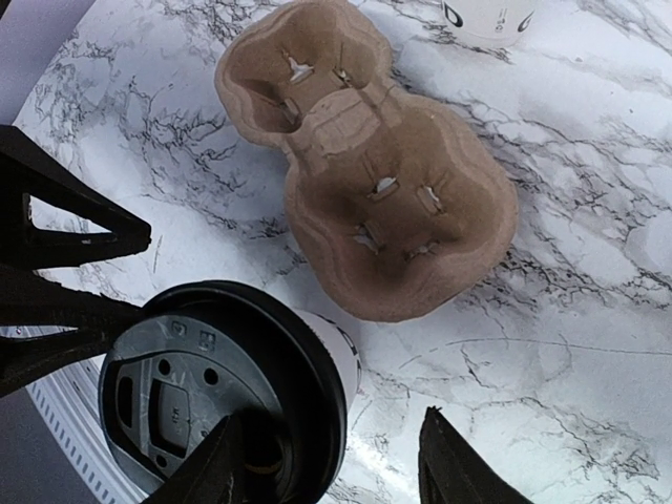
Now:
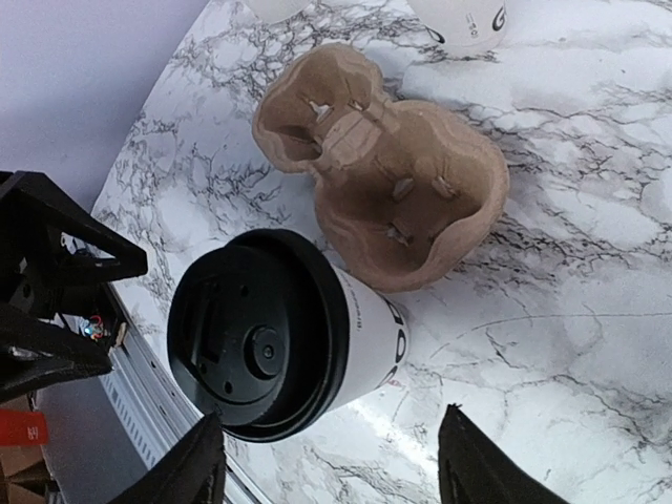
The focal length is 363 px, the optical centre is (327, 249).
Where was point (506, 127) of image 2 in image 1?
[510, 136]
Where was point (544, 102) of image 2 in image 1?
[551, 120]
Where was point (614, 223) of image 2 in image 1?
[599, 259]
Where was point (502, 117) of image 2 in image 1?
[507, 123]
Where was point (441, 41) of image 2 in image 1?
[457, 24]
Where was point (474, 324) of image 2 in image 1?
[449, 340]
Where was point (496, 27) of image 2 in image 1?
[520, 28]
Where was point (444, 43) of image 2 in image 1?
[460, 27]
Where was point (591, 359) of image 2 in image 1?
[557, 386]
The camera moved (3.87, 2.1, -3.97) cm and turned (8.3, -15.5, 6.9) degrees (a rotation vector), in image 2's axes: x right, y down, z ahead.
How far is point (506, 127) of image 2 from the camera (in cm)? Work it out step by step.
Same point in image 1: (510, 136)
Lens distortion: too large to triangulate
Estimated depth ≈ 21.3 cm
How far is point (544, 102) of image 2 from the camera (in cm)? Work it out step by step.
Same point in image 1: (551, 120)
Lens distortion: too large to triangulate
Estimated depth ≈ 20.1 cm
